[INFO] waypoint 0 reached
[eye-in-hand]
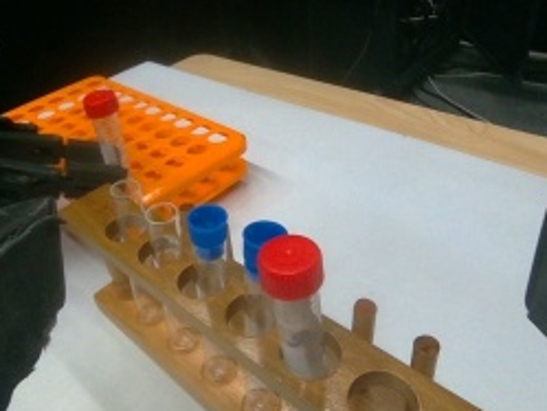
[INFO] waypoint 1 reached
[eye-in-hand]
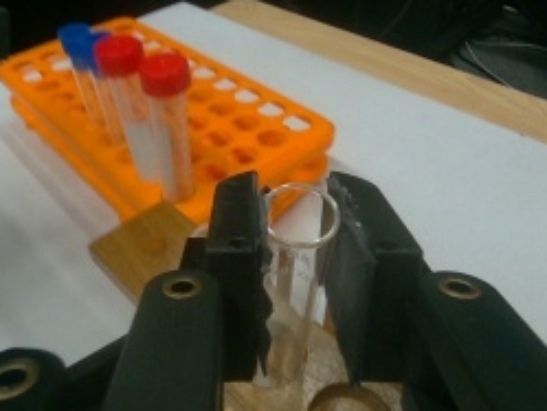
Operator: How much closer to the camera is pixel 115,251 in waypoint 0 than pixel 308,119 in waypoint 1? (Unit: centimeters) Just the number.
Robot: 5.9
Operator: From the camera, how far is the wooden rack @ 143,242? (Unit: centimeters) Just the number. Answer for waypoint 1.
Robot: 17.0
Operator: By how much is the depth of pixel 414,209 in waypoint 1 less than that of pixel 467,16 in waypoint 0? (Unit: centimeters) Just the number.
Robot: 163.9
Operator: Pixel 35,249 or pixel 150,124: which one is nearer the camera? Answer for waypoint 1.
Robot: pixel 150,124
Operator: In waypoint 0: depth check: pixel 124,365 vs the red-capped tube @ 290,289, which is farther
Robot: pixel 124,365
